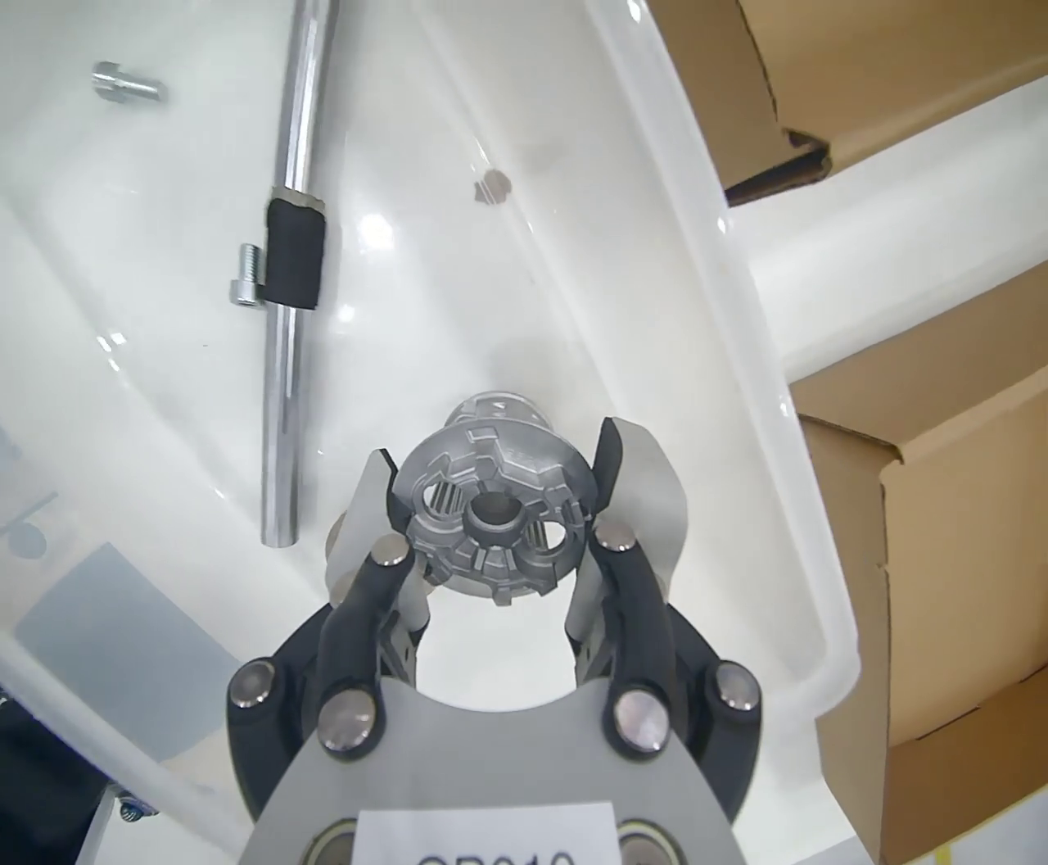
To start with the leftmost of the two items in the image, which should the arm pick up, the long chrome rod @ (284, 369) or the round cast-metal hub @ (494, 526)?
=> the long chrome rod
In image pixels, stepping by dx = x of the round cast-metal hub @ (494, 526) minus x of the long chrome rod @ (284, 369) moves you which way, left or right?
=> right
